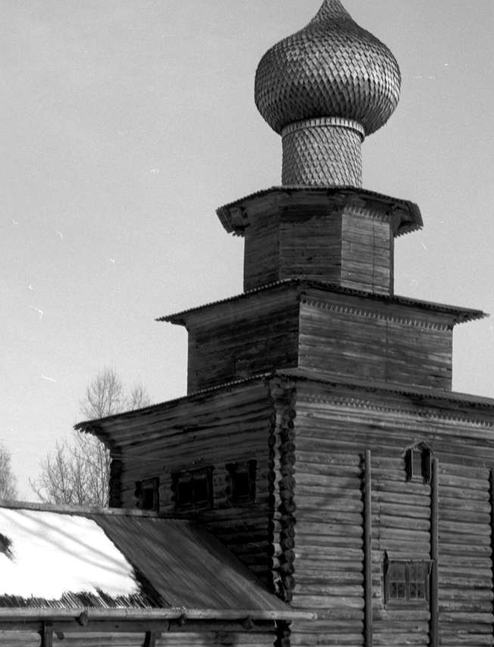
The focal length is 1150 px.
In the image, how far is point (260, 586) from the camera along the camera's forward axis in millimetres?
21770

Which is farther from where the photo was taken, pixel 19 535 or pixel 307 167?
pixel 307 167

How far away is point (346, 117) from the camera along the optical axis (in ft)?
89.7

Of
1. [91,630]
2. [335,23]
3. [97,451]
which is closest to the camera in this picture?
[91,630]

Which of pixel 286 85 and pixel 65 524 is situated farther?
pixel 286 85

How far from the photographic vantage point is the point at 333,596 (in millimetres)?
22058

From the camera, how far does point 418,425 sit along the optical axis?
24.0 m

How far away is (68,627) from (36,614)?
1.07 meters

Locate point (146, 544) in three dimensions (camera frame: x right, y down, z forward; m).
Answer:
(-1.91, 4.20, 22.09)

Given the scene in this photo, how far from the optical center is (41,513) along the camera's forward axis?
72.8 ft

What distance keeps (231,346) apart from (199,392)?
1.94 m

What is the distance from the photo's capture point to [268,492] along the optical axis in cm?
2232

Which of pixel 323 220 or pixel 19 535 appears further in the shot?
pixel 323 220

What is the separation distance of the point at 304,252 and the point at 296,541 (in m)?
6.91

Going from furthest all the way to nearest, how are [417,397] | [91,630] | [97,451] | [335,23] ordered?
[97,451] → [335,23] → [417,397] → [91,630]

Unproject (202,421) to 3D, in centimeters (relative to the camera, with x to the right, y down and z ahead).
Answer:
(-95, 210, 2471)

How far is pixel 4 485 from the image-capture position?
61.2 m

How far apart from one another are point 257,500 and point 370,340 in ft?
15.1

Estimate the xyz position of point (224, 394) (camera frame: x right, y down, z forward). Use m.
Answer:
(-0.47, 1.47, 23.87)

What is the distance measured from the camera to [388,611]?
22.6 meters

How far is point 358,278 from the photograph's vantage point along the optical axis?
2563 centimetres

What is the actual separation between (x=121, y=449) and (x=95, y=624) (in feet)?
27.2

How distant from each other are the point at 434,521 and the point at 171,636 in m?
6.16
